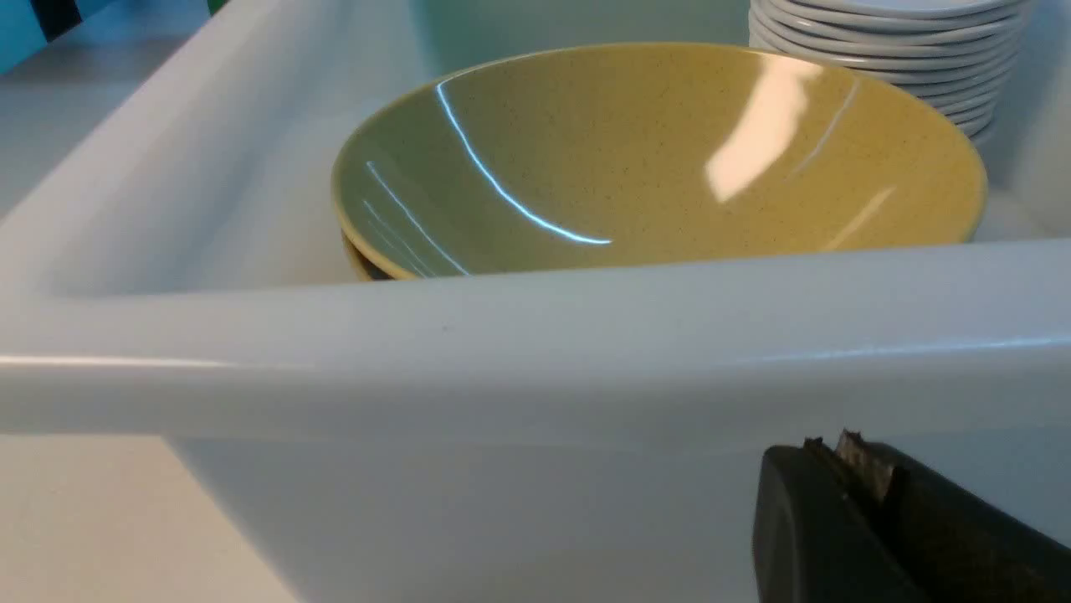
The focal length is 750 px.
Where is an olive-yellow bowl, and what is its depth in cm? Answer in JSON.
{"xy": [622, 153], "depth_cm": 34.9}
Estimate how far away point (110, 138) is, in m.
0.200
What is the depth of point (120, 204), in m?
0.181
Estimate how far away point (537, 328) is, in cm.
12.1
